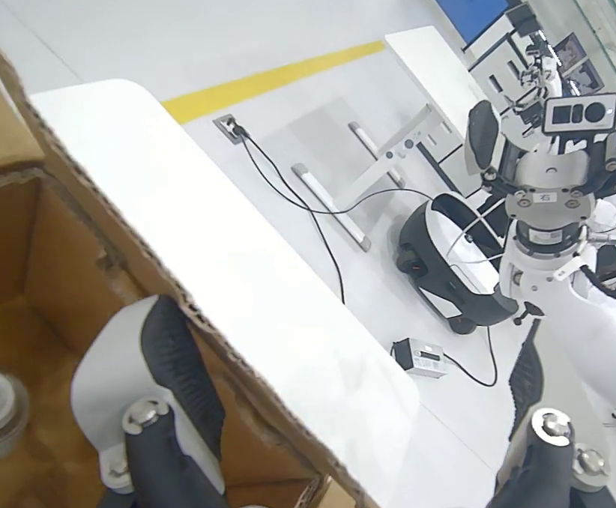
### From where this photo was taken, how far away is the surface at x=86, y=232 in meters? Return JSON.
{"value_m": 0.20}

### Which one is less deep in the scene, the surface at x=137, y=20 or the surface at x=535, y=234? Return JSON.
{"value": "surface at x=535, y=234"}

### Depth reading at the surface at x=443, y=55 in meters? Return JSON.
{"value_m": 1.62}

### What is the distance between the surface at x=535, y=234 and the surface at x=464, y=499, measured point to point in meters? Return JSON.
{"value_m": 1.52}

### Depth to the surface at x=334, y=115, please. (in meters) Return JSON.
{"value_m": 2.23}

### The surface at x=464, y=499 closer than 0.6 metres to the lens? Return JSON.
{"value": false}

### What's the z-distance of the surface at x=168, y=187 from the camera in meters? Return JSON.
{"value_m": 0.44}

